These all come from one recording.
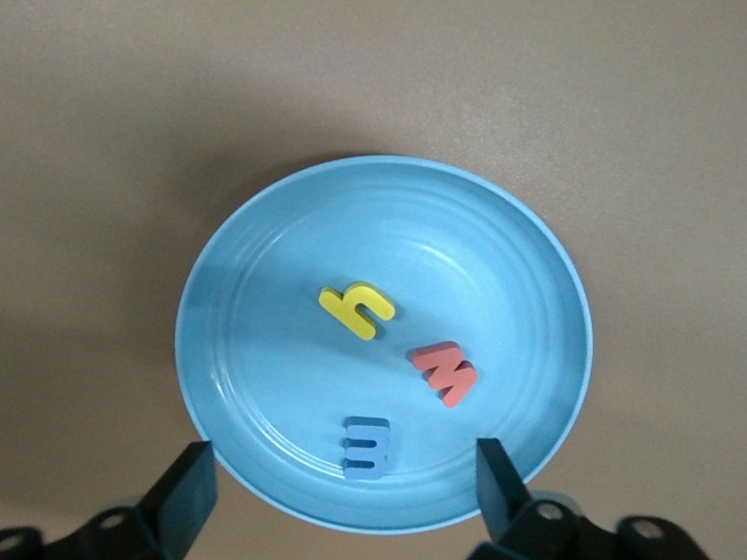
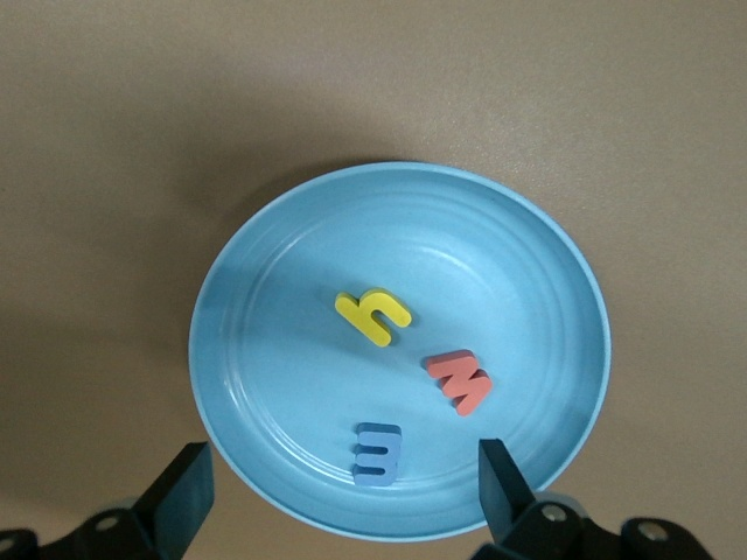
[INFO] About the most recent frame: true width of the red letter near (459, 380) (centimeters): 2.3
